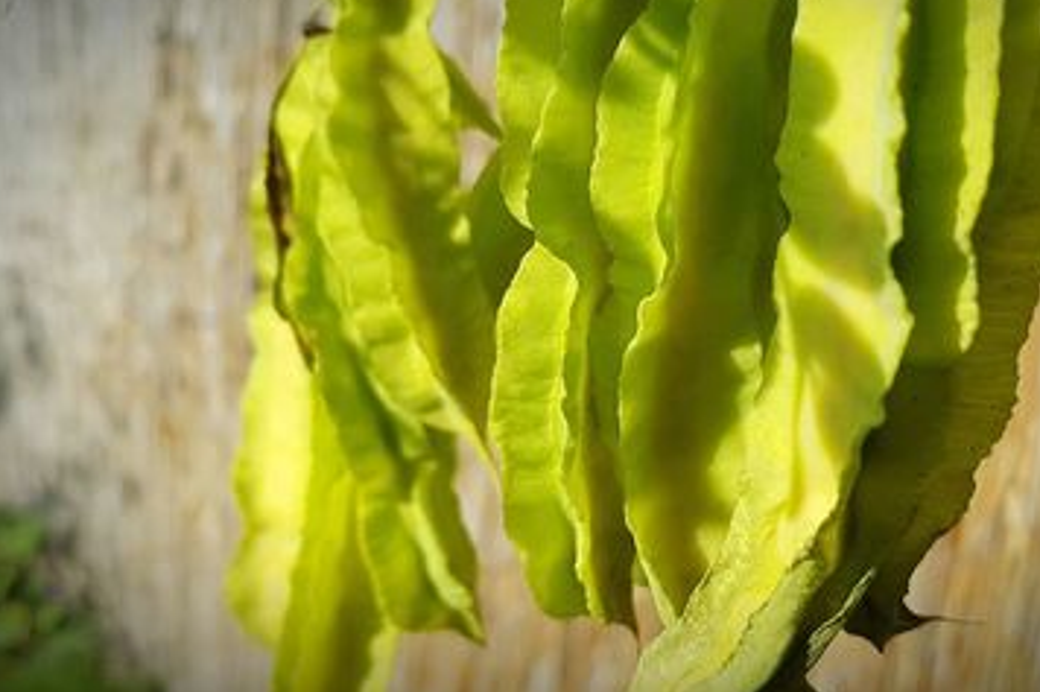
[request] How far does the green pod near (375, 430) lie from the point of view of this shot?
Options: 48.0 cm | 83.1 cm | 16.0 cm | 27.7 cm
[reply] 48.0 cm
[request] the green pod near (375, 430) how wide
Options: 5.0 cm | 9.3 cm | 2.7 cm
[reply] 2.7 cm
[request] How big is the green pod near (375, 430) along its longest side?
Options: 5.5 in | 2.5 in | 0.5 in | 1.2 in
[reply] 5.5 in
